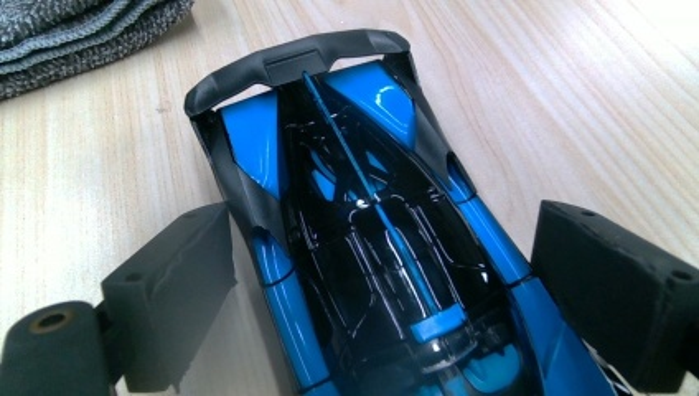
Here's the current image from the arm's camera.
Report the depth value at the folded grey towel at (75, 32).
5.3 inches

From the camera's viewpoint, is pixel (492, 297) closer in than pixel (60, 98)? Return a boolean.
True

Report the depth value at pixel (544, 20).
6.5 inches

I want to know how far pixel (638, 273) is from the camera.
2.4 inches

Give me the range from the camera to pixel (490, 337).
3.2 inches

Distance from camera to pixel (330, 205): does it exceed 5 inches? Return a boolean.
False

